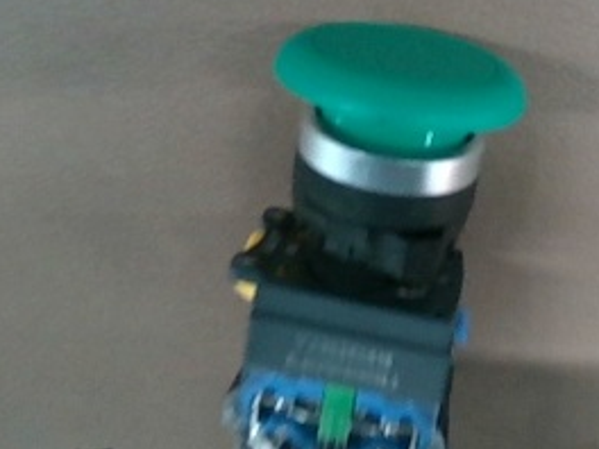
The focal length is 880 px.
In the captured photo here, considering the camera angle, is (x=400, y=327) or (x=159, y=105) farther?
(x=159, y=105)

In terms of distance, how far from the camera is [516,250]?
0.527ft

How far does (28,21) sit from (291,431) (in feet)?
0.283

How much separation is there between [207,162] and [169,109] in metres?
0.012

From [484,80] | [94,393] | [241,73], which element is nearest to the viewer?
[484,80]

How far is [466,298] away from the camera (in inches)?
6.57

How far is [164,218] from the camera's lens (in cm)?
17.4

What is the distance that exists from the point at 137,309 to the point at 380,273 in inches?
2.46

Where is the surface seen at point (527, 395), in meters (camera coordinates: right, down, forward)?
(0.045, 0.033, 0.171)

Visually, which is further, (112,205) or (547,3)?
(112,205)

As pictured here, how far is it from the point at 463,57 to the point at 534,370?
0.217ft

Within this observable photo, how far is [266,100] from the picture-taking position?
16.1 cm

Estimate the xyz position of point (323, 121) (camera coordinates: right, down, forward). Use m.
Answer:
(0.004, -0.016, 0.132)

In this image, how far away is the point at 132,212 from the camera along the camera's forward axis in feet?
0.573

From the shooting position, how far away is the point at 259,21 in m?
0.155

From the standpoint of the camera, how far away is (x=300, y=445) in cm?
15.4

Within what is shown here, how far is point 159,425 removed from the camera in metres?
0.191

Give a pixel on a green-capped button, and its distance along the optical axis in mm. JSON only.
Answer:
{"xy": [375, 264], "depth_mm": 137}
